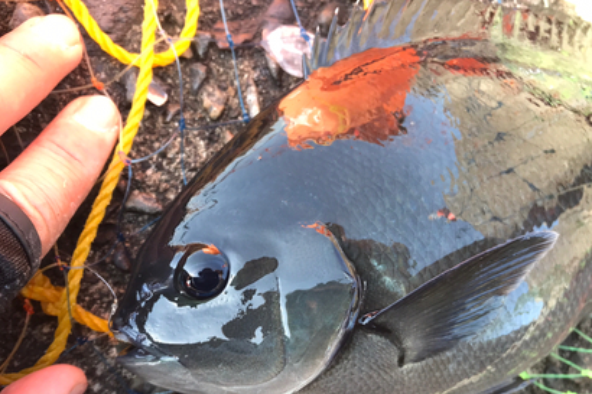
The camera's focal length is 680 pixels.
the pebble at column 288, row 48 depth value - 0.206 m
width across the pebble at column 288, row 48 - 0.014 m
